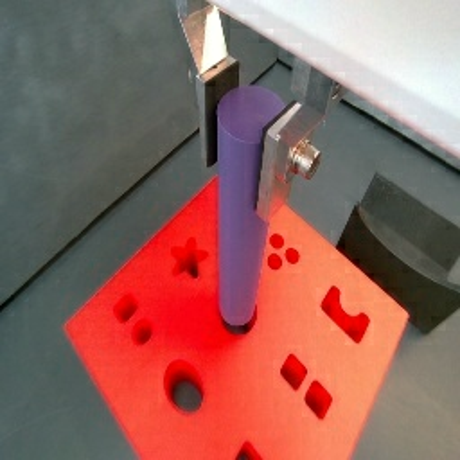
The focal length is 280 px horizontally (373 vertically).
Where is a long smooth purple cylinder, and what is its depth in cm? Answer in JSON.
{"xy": [243, 114], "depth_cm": 13.8}
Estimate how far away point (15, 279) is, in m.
0.307
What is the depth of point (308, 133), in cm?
11.7
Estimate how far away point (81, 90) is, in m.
0.343
